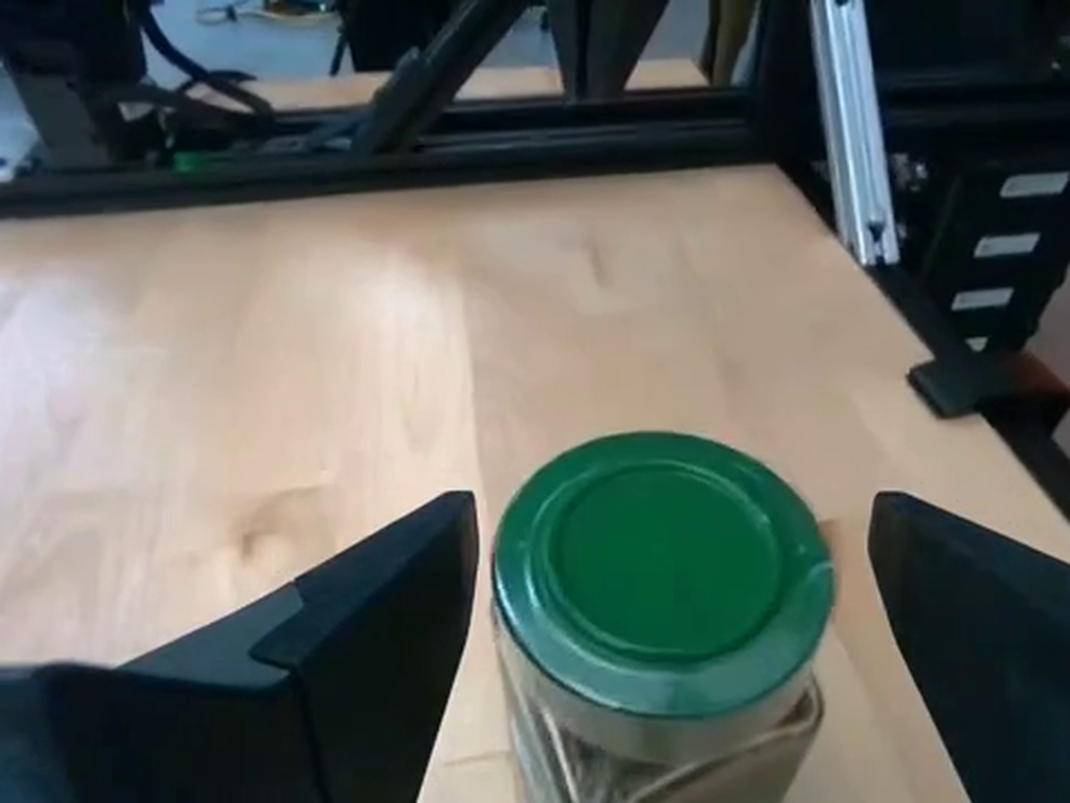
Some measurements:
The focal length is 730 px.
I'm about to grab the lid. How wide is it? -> 4.3 cm
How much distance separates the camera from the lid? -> 9.1 cm
